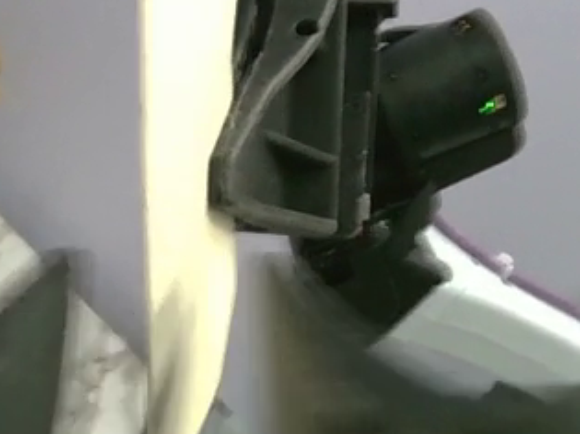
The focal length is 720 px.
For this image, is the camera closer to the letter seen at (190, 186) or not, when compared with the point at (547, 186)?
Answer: yep
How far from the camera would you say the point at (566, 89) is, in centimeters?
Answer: 71.0 centimeters
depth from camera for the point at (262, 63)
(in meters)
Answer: 0.213 meters
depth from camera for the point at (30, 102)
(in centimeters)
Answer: 75.7 centimeters
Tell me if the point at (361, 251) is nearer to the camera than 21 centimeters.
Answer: nope
